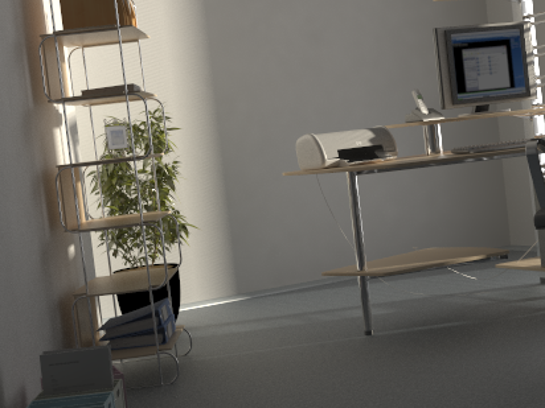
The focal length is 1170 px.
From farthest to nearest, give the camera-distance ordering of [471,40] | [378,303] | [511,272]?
1. [511,272]
2. [378,303]
3. [471,40]

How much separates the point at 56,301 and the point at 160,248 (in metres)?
1.95

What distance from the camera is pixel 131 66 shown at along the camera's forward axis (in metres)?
6.38

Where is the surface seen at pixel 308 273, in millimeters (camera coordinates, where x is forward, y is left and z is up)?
(6867, -214, -411)

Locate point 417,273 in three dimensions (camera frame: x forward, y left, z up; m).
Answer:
(6.86, -0.85, -0.41)

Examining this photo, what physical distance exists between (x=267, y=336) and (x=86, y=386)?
5.87 feet

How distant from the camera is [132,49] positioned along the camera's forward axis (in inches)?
252

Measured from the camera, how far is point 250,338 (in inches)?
209

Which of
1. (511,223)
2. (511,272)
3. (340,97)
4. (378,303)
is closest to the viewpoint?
(378,303)

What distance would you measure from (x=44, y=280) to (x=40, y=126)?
641mm

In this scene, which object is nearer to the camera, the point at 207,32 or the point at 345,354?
the point at 345,354

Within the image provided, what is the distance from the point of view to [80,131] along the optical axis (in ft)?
20.5

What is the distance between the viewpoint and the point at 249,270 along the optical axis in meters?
6.70

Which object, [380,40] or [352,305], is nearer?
[352,305]

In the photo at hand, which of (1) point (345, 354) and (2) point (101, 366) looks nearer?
(2) point (101, 366)

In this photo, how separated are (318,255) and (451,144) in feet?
3.82

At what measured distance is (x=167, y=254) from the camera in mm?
6476

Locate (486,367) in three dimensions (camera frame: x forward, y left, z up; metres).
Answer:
(4.13, -0.76, -0.58)

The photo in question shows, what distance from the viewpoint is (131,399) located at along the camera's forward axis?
4309mm

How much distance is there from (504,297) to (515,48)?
47.1 inches

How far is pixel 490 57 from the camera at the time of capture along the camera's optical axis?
17.9ft

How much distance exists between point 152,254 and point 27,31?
165cm

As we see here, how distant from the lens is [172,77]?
649 centimetres
